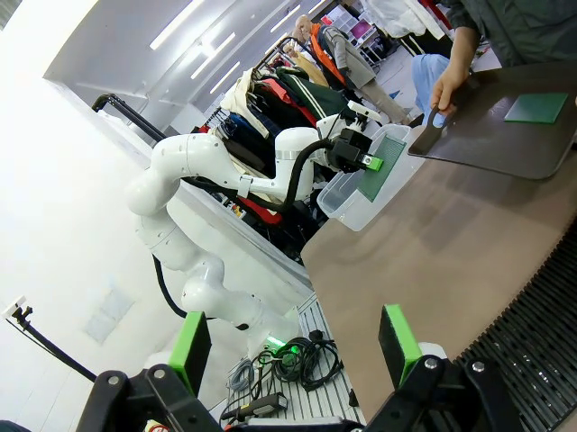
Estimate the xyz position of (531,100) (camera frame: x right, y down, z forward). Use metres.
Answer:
(0.469, -0.237, 0.473)

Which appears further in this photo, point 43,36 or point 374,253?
point 43,36

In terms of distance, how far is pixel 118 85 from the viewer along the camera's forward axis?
9.312 ft

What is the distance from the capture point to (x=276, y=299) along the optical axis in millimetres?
2173

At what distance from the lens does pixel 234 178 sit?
792 mm

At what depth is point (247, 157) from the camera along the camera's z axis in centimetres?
201.2

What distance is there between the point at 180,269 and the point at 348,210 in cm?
50.1

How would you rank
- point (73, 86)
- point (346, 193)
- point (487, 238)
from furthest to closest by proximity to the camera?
1. point (73, 86)
2. point (346, 193)
3. point (487, 238)

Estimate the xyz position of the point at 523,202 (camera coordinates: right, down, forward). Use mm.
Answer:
(409, -35, 465)

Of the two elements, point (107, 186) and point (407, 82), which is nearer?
point (107, 186)

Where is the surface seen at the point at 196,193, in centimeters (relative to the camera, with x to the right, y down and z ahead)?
(-64.7, -20.3, 222.4)

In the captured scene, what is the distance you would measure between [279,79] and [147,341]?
2.091m

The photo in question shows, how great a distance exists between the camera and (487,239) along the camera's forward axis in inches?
19.43

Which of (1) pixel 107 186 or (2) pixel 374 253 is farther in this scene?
(1) pixel 107 186

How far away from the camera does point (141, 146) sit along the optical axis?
2.114 metres

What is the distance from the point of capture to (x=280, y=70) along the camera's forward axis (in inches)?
73.76

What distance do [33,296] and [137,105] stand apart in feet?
9.220

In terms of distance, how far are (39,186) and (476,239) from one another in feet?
7.941

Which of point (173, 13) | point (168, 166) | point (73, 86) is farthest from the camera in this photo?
point (173, 13)

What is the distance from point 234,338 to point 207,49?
13.256 feet

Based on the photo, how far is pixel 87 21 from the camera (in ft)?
5.016

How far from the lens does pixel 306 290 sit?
2211mm

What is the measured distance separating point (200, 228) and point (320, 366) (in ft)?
4.436
